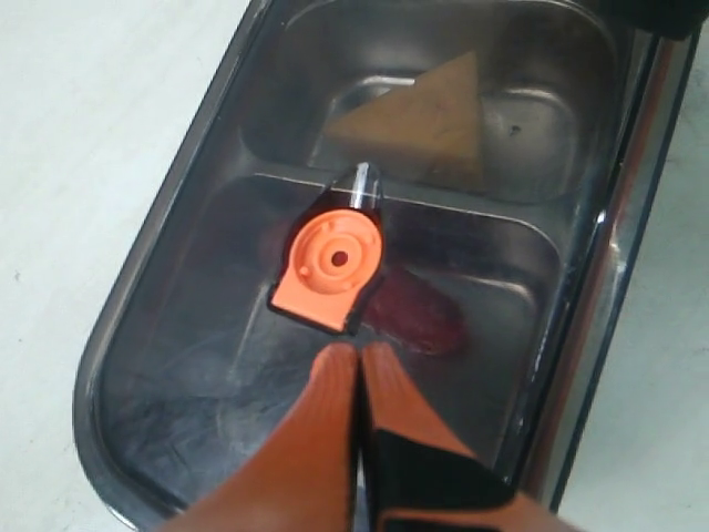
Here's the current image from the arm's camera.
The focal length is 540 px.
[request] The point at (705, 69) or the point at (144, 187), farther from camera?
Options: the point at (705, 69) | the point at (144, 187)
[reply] the point at (144, 187)
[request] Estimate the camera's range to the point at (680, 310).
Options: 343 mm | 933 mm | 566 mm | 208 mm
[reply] 208 mm
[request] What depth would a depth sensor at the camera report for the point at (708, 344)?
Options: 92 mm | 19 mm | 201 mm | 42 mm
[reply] 201 mm
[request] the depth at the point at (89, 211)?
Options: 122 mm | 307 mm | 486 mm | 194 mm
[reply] 307 mm
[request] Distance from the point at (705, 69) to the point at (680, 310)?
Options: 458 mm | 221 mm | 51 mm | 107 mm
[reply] 107 mm
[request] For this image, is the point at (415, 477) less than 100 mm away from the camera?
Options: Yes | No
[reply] Yes
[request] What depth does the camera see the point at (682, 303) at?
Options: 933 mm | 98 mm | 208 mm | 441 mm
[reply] 208 mm
